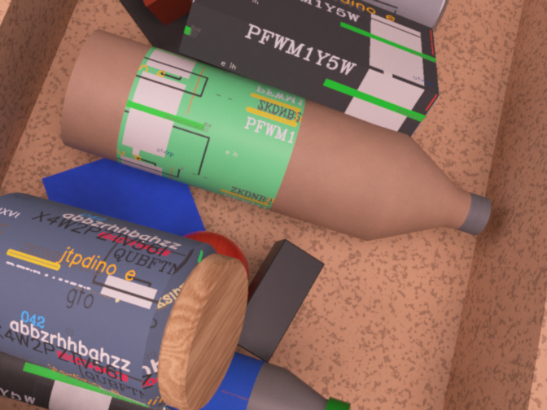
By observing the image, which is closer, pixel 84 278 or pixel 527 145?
pixel 84 278

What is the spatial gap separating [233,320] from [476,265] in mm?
251

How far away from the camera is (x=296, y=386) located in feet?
1.215

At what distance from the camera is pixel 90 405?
0.407m

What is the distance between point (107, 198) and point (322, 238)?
0.569 feet

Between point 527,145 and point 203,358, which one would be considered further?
point 527,145

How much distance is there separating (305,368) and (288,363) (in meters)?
0.014

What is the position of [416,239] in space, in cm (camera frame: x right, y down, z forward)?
(11.7, 2.8, 52.3)

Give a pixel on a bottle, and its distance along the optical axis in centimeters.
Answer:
(256, 144), 42.4 centimeters

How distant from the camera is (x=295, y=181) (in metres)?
0.431

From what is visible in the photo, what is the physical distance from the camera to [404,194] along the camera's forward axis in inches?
17.21

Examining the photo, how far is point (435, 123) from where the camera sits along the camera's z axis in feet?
1.807

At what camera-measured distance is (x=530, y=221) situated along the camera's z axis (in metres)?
0.453

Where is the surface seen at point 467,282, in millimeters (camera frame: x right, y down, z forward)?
(159, 64, 522)

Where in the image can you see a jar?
(98,299)

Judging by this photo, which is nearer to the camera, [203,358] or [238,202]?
[203,358]

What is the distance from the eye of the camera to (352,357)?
49.2 centimetres

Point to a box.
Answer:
(323,54)

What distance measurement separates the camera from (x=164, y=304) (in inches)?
11.68

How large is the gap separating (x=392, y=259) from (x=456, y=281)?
0.183 ft
